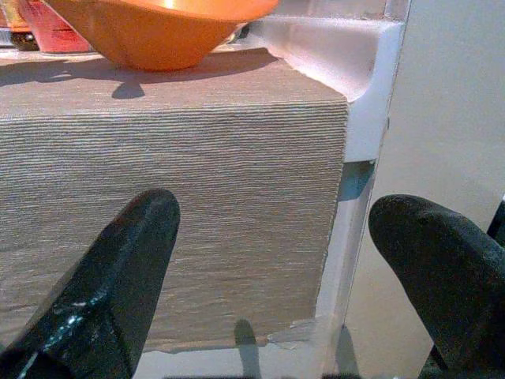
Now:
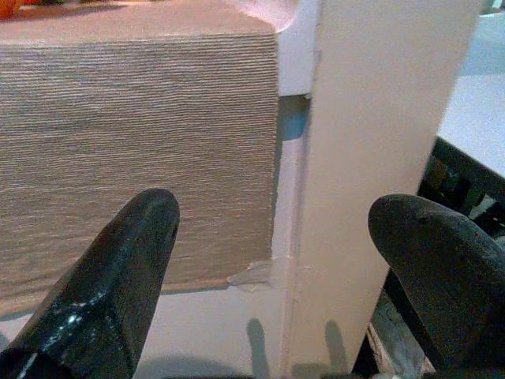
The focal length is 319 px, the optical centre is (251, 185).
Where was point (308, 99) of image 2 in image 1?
[372, 165]
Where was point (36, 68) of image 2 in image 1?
[108, 135]
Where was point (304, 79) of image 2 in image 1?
[371, 146]
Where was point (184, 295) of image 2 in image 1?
[220, 351]
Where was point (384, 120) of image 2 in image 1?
[447, 185]
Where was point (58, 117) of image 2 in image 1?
[123, 181]
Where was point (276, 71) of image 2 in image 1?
[344, 139]
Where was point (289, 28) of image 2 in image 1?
[361, 98]
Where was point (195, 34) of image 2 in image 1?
[266, 103]
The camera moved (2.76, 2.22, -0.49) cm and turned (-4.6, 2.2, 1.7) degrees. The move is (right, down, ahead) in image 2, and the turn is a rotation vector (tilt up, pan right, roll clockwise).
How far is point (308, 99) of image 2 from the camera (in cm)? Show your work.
Match in image 1: (372, 165)
Lens distortion: small
Without the rotation = (372, 165) rotated by (4.6, -2.2, -1.7) degrees = (358, 136)
Shift in x = 358 − 308 = 50 px
Pixels from centre = 358 − 251 = 107 px
Depth = (focal length × move right − pixels from centre × move ahead) ÷ shift = (319 × 2.76 − 107 × (-0.49)) ÷ 50 = (880.44 − (-52.43)) ÷ 50 = 932.87 ÷ 50 = 18.7 cm
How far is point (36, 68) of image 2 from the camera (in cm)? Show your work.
Match in image 1: (108, 135)
Lens distortion: small
Without the rotation = (108, 135) rotated by (4.6, -2.2, -1.7) degrees = (89, 112)
Shift in x = 89 − 36 = 53 px
Pixels from centre = 89 − 251 = -162 px
Depth = (focal length × move right − pixels from centre × move ahead) ÷ shift = (319 × 2.76 − (-162) × (-0.49)) ÷ 53 = (880.44 − 79.38) ÷ 53 = 801.06 ÷ 53 = 15.1 cm
